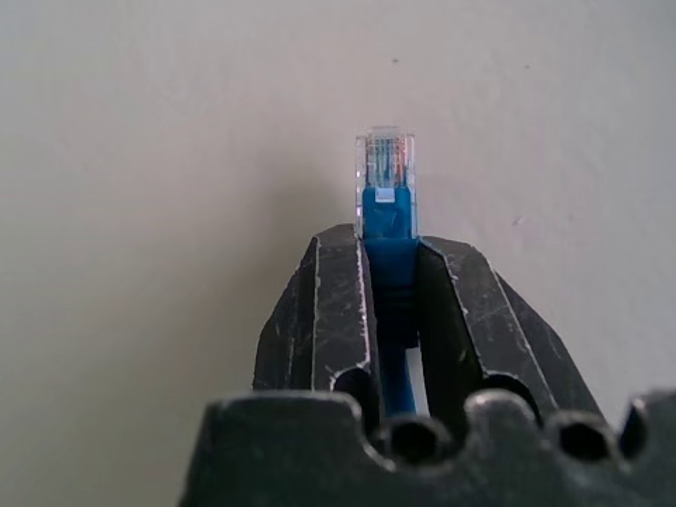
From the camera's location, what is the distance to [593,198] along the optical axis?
115mm

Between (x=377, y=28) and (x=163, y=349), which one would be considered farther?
(x=377, y=28)

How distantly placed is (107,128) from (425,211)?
0.074 m

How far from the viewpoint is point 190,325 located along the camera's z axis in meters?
0.102

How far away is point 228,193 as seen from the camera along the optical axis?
0.376ft

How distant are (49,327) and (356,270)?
0.061 m

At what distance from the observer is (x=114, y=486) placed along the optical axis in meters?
0.091

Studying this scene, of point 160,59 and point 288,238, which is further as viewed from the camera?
point 160,59

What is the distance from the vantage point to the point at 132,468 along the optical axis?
9.2cm

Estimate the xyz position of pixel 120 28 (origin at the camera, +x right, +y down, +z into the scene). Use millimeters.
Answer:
(-54, -56, 133)

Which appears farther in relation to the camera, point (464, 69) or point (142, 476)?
point (464, 69)

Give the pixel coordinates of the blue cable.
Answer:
[390, 226]

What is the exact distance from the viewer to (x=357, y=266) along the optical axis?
9.4 centimetres

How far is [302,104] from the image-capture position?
4.84 inches

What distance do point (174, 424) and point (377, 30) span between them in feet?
0.326

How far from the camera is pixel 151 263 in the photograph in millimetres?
110

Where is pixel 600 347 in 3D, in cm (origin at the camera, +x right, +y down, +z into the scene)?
(4.9, 1.8, 10.2)

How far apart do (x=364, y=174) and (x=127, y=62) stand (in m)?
0.065
